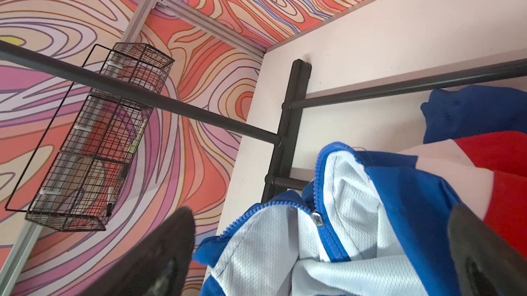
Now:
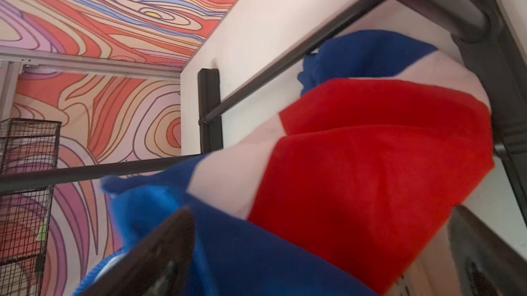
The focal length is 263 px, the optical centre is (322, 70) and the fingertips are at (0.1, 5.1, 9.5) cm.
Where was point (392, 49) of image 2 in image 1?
out of view
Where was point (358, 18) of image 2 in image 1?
[512, 77]
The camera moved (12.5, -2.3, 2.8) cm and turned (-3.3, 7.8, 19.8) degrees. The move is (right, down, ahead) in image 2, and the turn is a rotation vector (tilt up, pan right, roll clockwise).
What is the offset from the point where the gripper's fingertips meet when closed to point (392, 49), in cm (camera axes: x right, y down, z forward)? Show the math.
Match in image 1: out of view, so can't triangulate
Estimated depth ≈ 27.7 cm
Right of the camera = (x - centre x) × depth / focal length = (392 - 322) × 27.7 / 263 = 7.4 cm
Down from the camera = (y - centre y) × depth / focal length = (49 - 70) × 27.7 / 263 = -2.2 cm
From the fingertips = (right, down, depth) - fingertips = (7.4, -2.2, 27.7) - (0.1, 5.1, 9.5) = (7.3, -7.3, 18.2) cm
Would the fingertips close on that exact spot? no
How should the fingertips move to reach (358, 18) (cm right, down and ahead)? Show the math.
Match in image 1: (512, 77)
Lens distortion: small
With the camera's turn undone = (512, 77) rotated by (3.3, -7.8, -19.8) degrees = (453, 8)
Shift in x = 453 - 358 = 95 px
Pixels from centre = 453 - 322 = 131 px
Depth = (focal length × move right - pixels from centre × move ahead) / shift = (263 × 12.5 - 131 × 2.8) / 95 = (3287.5 - 366.8) / 95 = 2920.7 / 95 = 30.7 cm
Right of the camera ≈ 4.1 cm
Down from the camera ≈ -5.7 cm
From the fingertips = (right, down, depth) - fingertips = (4.1, -5.7, 30.7) - (0.1, 5.1, 9.5) = (4.0, -10.8, 21.2) cm
Would the fingertips close on that exact spot? no
